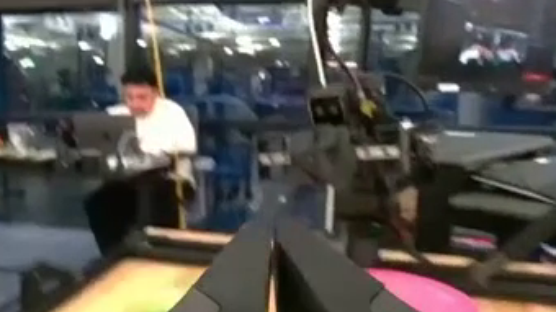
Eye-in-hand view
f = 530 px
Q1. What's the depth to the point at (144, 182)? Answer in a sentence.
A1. Judging by eye, the point at (144, 182) is 2.25 m from the camera.

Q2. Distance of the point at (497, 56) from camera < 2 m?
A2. yep

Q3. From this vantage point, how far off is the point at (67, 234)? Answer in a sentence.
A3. The z-distance from the camera to the point at (67, 234) is 3.37 m.

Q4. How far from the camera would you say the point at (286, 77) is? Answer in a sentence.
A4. The point at (286, 77) appears at a camera distance of 3.15 m.

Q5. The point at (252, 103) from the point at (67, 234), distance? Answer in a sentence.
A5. The distance of the point at (252, 103) from the point at (67, 234) is about 1.50 m.

